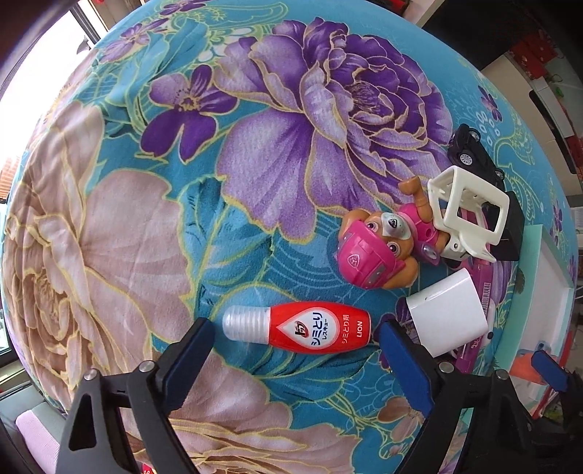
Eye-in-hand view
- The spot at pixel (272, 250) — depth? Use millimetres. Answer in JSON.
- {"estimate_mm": 117}
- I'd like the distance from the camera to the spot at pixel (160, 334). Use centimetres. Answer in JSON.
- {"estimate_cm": 10.9}
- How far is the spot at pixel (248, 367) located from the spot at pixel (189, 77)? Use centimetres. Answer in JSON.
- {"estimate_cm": 19.1}
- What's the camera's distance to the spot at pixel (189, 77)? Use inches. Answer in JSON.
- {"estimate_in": 4.0}
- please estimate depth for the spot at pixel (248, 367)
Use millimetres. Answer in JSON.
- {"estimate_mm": 116}
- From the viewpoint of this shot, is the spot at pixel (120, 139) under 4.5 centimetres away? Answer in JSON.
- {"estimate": false}
